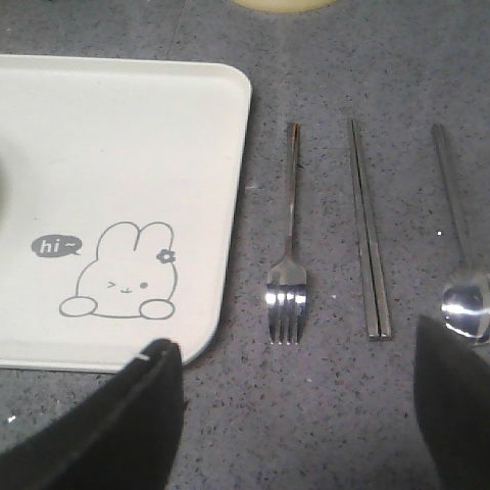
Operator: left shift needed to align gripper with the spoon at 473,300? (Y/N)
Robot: N
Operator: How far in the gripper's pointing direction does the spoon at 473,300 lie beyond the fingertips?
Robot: 17.4 centimetres
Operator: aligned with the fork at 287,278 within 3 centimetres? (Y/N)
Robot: N
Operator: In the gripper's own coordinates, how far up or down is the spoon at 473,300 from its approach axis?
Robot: 7.4 centimetres down
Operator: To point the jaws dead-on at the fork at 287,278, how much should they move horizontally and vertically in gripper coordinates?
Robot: 0.7 centimetres left and 6.5 centimetres down
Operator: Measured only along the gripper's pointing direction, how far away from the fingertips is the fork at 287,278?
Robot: 18.5 centimetres
